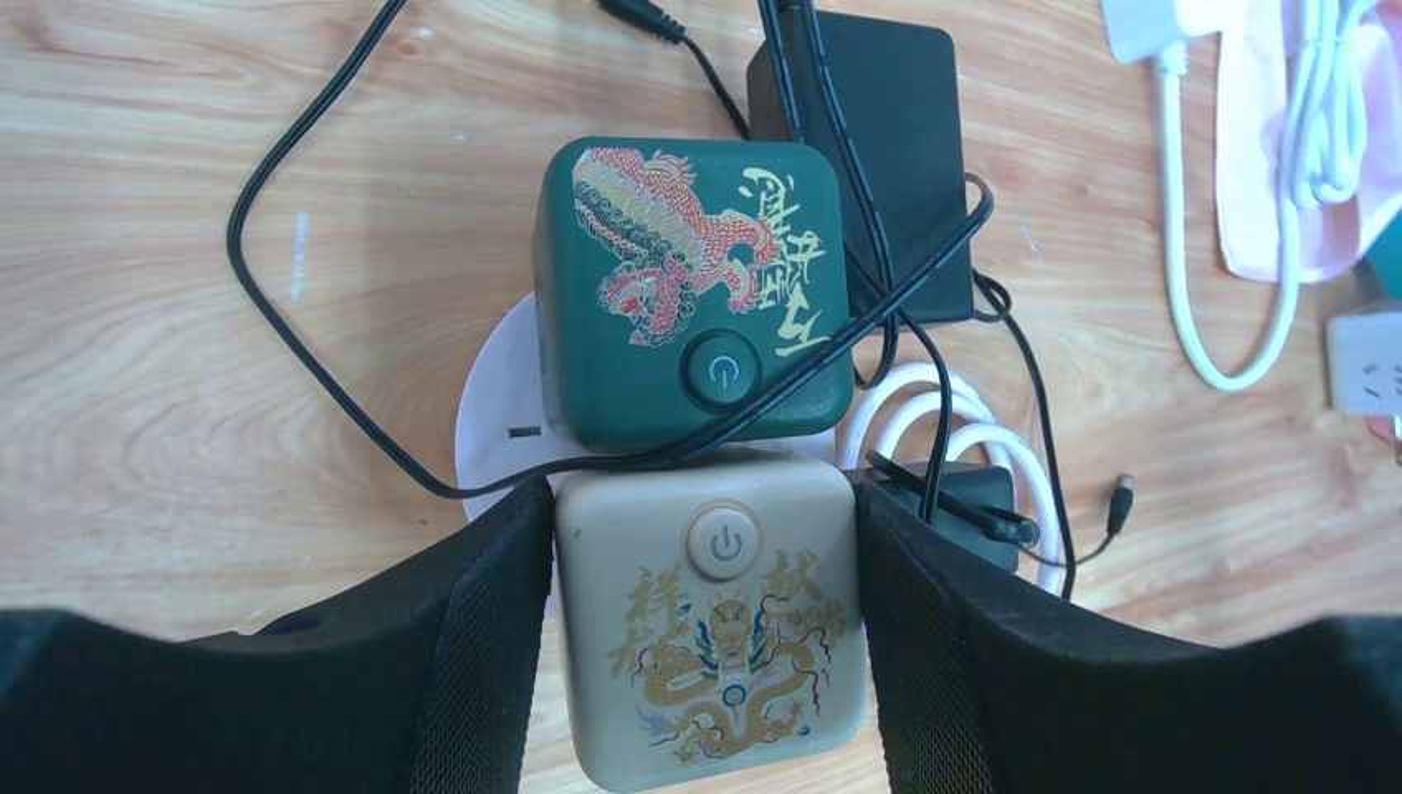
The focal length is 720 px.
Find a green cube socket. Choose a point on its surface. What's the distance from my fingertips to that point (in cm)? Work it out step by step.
Where the fingertips would meet: pixel (710, 493), depth ≈ 14.9 cm
Green cube socket: pixel (688, 227), depth ≈ 12.7 cm
Ahead = object depth − fingertip depth = 12.7 − 14.9 = -2.2 cm
Right of the fingertips ≈ -0.4 cm
Down from the fingertips ≈ -5.0 cm
Distance = √(ahead² + right² + down²) = √((-2.2)² + (-0.4)² + (-5.0)²) = 5.5 cm
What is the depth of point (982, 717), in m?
0.078
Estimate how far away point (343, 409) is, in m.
0.184
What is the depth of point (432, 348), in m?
0.193
